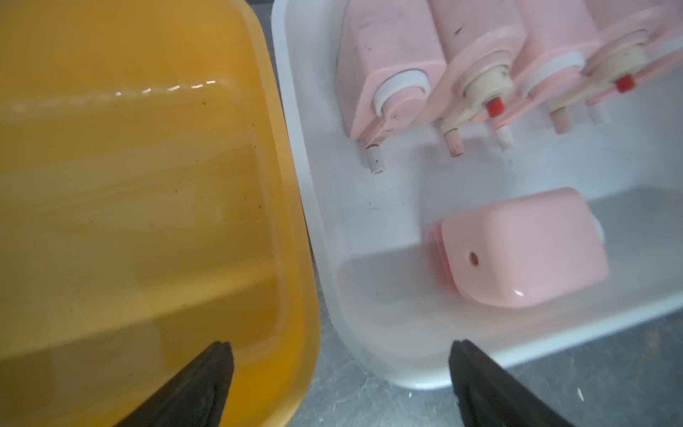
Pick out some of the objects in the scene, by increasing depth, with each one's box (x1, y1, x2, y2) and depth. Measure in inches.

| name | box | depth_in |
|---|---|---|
| pink plastic device | [436, 188, 609, 308] | 4.9 |
| pink plastic device | [337, 0, 446, 173] | 5.4 |
| pink plastic device | [416, 0, 526, 157] | 5.5 |
| pink plastic device | [492, 0, 602, 149] | 6.0 |
| yellow plastic bin | [0, 0, 320, 426] | 7.1 |

